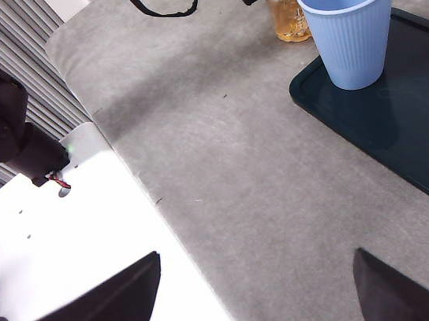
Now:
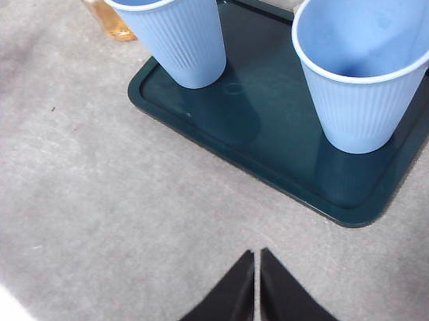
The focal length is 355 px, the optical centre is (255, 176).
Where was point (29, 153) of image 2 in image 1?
[202, 128]
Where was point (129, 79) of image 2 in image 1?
[292, 77]
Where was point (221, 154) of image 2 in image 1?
[366, 149]
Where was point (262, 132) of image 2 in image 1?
[410, 134]
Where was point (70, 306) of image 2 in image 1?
[219, 250]
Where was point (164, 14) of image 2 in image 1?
[344, 20]
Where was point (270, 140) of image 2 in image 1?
[418, 142]
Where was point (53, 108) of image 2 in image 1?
[225, 95]
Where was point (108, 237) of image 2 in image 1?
[256, 202]
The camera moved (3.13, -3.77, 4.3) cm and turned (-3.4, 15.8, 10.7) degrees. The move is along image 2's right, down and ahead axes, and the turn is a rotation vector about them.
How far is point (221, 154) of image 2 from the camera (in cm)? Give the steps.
Match in image 1: (366, 149)
Lens distortion: small
Corrected for the turn = (366, 149) rotated by (3.4, -15.8, -10.7) degrees = (257, 119)
Parallax in x = 257 - 221 = 36 px
Pixels from centre = 257 - 255 = 2 px
Depth = (focal length × move right - pixels from centre × move ahead) / parallax = (355 × 3.13 - 2 × 4.3) / 36 = (1111.15 - 8.6) / 36 = 1102.55 / 36 = 30.6 cm
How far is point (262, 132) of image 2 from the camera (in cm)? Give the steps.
Match in image 1: (410, 134)
Lens distortion: small
Corrected for the turn = (410, 134) rotated by (3.4, -15.8, -10.7) degrees = (294, 99)
Parallax in y = 99 - 132 = -33 px
Pixels from centre = 99 - 176 = -77 px
Depth = (focal length × move down - pixels from centre × move ahead) / parallax = (355 × (-3.77) - (-77) × 4.3) / (-33) = (-1338.35 - (-331.1)) / (-33) = -1007.25 / (-33) = 30.5 cm
